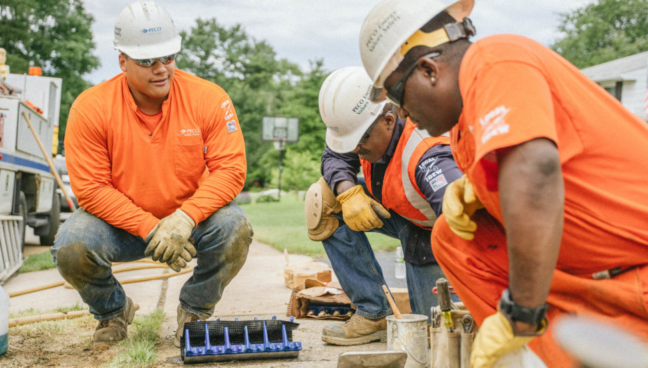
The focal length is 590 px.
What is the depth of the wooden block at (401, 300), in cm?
367.4
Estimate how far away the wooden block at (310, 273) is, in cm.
473.0
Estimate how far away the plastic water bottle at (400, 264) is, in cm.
556.2
